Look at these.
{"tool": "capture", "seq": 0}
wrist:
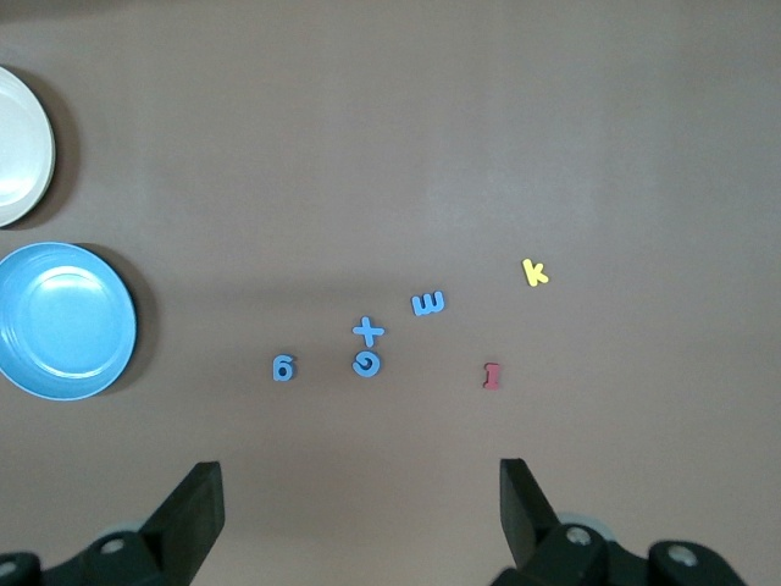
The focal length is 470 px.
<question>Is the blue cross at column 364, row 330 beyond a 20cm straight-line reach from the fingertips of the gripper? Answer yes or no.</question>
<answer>yes</answer>
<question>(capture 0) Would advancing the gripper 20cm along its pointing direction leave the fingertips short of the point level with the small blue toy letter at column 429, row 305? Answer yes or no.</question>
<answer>yes</answer>
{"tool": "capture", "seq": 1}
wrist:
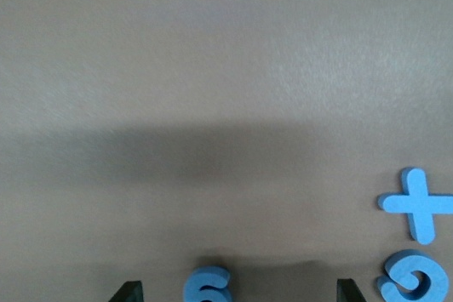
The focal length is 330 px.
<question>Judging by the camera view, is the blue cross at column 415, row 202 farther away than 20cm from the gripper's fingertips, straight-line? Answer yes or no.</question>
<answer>no</answer>
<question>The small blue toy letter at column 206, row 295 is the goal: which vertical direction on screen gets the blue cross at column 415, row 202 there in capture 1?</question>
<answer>down</answer>
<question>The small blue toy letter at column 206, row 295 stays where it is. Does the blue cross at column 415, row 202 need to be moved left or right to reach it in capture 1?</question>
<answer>left</answer>
